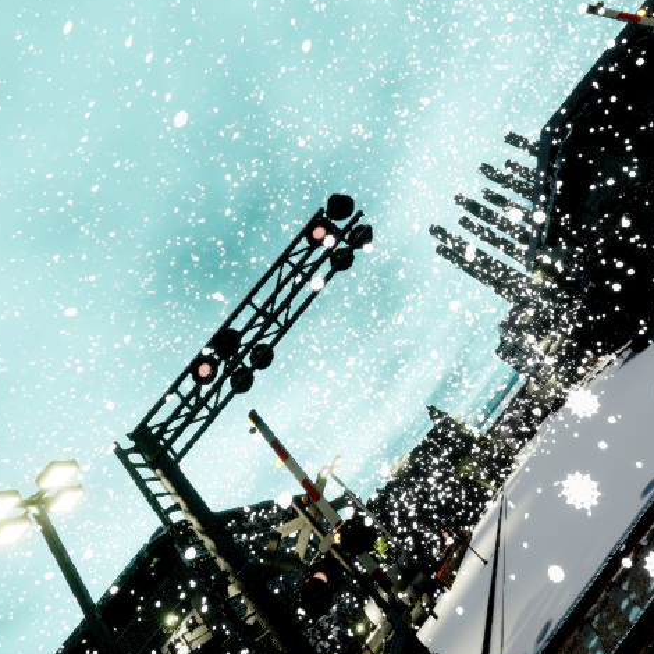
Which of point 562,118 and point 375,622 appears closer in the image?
point 562,118

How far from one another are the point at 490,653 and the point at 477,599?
19.0 ft

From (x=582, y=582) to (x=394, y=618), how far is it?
12.3 ft

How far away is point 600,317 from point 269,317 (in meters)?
21.5

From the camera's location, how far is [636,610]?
5.49 m

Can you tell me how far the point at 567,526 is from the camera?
484 inches

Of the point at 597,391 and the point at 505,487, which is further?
the point at 505,487

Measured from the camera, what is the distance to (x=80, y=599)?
35.2ft

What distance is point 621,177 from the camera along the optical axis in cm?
2387

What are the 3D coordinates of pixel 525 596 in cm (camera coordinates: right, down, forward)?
(502, 668, 1144)

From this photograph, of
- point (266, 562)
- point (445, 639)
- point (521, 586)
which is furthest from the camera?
point (445, 639)

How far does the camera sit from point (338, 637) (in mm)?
33085

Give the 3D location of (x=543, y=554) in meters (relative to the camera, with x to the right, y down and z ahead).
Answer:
(6.13, 6.33, 12.69)

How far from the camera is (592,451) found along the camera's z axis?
1674 centimetres

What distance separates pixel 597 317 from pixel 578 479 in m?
24.1

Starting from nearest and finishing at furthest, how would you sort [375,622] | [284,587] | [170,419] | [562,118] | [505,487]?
1. [170,419]
2. [562,118]
3. [284,587]
4. [375,622]
5. [505,487]

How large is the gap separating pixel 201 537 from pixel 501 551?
14796 millimetres

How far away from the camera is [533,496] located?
23954 mm

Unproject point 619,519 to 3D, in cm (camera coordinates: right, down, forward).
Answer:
(576, 373, 867)

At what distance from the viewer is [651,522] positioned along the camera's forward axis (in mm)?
6473

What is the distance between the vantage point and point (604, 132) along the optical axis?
22.6 m

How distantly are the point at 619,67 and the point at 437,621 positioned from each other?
3008cm

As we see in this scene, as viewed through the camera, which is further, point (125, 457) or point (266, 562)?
point (125, 457)
